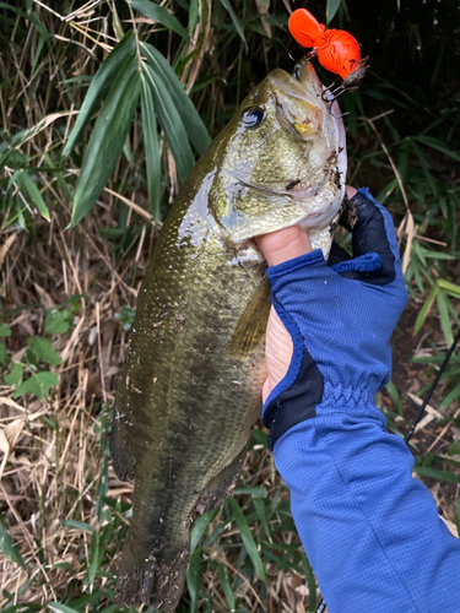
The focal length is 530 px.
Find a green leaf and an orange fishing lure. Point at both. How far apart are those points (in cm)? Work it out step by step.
Green leaf: at (107, 139), depth: about 43.1 cm
Orange fishing lure: at (329, 47), depth: about 37.7 cm
Difference in the image plane: about 17.8 cm
Depth difference = 43.1 - 37.7 = 5.4 cm
Distance = sqrt(difference in the image plane^2 + depth difference^2) = sqrt(17.8^2 + 5.4^2) = 18.6 cm
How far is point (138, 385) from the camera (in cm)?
45.7
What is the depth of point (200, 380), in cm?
43.6
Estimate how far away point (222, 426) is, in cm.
45.4
